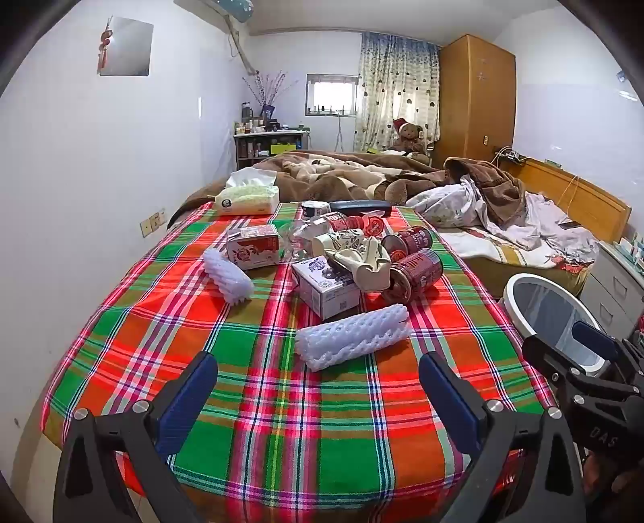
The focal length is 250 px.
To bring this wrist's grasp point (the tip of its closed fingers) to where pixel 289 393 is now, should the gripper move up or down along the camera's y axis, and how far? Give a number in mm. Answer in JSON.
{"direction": "down", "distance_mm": 57}

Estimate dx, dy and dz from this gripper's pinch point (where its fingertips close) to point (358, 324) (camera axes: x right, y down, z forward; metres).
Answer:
(0.035, 0.003, 0.085)

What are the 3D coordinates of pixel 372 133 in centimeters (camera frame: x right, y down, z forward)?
(57.7, -160.5, 228.2)

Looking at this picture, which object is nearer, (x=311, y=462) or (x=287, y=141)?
(x=311, y=462)

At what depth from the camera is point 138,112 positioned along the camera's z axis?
2.640 feet

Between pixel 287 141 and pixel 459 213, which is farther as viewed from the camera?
pixel 287 141

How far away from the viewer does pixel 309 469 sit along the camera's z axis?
135 mm

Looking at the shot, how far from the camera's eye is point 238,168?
226.1 centimetres

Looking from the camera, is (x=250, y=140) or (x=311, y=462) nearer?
(x=311, y=462)

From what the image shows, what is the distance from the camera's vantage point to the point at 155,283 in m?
0.304

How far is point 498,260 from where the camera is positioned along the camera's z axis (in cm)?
67.0

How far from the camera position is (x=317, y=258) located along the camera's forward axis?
0.299 m

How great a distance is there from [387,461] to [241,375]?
13.9 centimetres

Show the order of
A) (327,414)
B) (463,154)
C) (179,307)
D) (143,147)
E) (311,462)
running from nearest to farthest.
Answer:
(311,462) < (327,414) < (179,307) < (143,147) < (463,154)

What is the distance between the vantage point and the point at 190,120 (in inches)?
51.08

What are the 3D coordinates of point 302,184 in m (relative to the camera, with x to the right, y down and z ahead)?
(-0.052, -0.303, 0.723)

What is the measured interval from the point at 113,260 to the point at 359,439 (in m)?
1.294

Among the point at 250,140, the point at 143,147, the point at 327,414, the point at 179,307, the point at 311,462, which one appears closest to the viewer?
the point at 311,462

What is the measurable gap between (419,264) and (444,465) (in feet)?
0.708

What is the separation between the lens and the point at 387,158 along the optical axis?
149.6 centimetres

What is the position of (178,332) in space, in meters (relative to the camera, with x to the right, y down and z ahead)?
(-0.152, 0.055, 0.234)

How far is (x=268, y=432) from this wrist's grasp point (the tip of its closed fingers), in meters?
0.090

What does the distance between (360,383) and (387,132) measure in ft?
9.125

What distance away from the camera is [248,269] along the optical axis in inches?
13.30

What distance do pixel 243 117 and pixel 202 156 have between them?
3.093 ft

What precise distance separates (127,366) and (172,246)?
269 millimetres

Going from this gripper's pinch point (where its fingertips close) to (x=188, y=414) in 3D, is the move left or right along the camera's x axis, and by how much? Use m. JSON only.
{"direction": "left", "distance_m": 0.048}
